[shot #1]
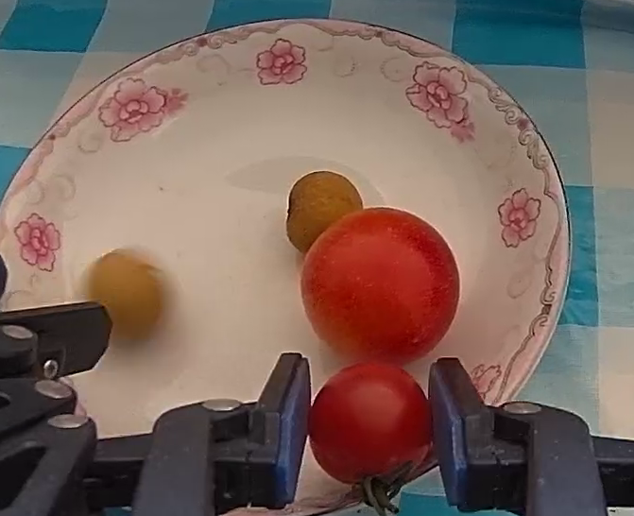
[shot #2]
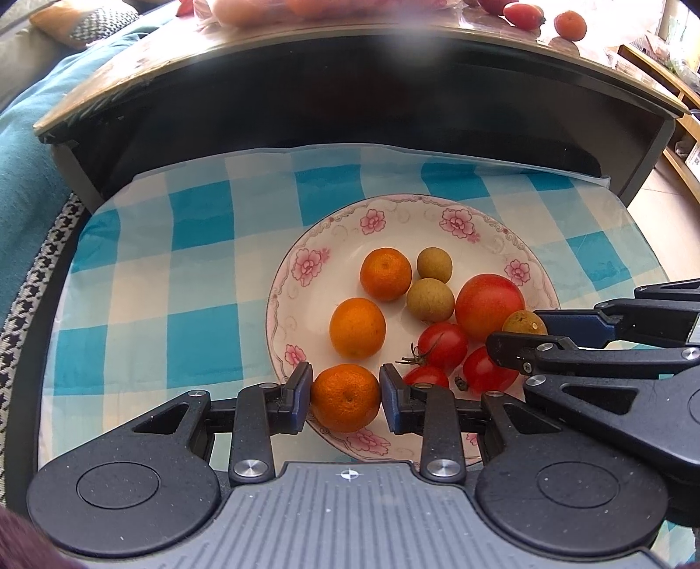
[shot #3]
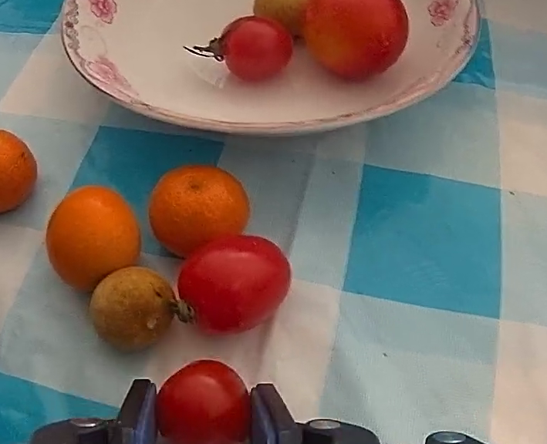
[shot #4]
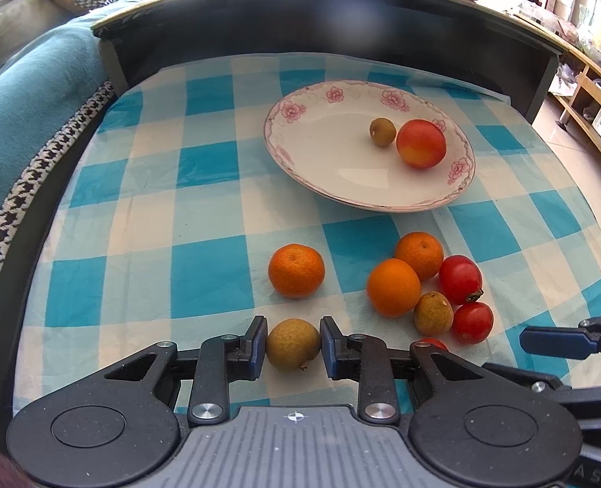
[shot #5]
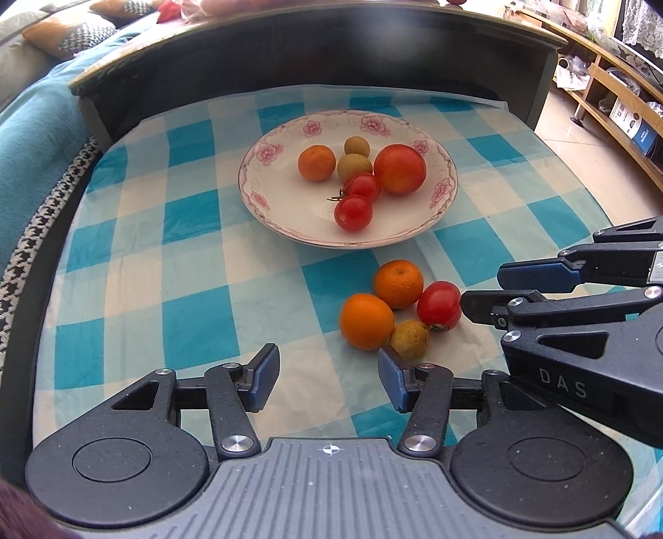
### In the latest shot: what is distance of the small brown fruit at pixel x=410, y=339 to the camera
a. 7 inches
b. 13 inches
a.

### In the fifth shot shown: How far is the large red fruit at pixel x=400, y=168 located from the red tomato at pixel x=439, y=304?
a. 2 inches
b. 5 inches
b.

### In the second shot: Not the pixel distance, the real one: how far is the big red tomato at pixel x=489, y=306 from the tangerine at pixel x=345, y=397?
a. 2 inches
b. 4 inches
b.

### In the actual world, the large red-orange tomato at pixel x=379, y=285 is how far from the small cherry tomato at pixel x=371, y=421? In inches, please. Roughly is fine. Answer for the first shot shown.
2 inches

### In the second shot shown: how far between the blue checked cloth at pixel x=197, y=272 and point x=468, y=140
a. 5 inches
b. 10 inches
b.

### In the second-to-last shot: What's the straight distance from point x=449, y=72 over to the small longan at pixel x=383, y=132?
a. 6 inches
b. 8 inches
b.

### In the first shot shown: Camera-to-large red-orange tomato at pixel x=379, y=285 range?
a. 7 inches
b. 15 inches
a.

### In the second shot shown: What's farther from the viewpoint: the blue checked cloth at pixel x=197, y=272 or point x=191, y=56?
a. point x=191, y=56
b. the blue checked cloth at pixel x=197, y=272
b.

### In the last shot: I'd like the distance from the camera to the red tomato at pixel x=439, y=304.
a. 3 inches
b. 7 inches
b.

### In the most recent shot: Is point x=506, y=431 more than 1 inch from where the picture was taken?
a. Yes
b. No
a.

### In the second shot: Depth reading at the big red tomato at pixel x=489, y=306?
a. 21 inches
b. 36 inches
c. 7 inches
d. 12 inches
c.

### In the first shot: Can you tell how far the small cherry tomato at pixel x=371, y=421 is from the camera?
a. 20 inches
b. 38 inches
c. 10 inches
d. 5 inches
d.

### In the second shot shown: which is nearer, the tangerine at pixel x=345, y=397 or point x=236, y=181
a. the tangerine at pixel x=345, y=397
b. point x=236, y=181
a.

